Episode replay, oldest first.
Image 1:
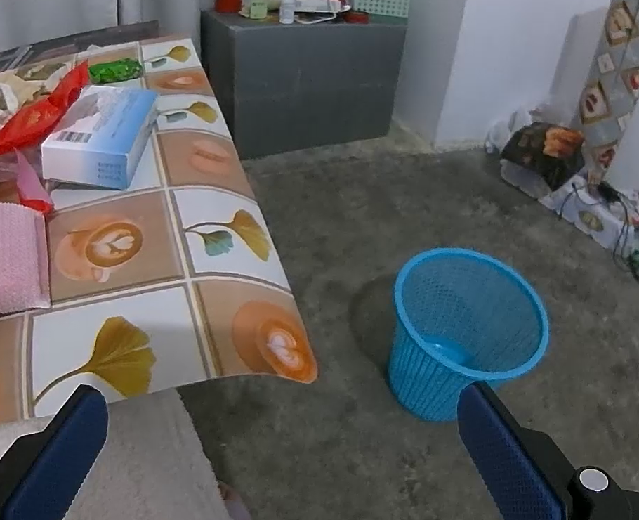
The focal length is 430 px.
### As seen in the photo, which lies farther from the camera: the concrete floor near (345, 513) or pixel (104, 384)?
Probably the concrete floor near (345, 513).

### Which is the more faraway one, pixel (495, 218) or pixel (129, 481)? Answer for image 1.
Pixel (495, 218) is the farther one.

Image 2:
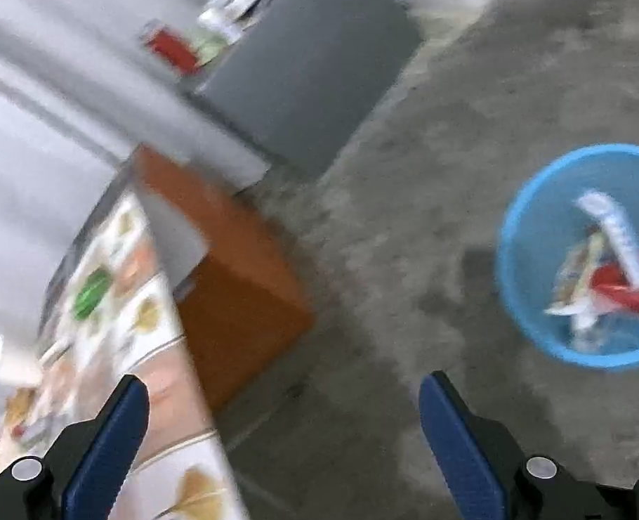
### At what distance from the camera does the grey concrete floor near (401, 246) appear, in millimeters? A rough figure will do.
Depth: 762 millimeters.

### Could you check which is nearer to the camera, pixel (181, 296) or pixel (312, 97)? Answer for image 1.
Closer: pixel (181, 296)

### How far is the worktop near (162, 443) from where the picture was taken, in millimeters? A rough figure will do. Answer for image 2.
The camera is 256 millimeters from the worktop near (162, 443).

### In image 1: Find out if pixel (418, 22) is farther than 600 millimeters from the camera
Yes.

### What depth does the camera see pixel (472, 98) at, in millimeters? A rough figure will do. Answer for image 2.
It's roughly 803 millimeters from the lens.

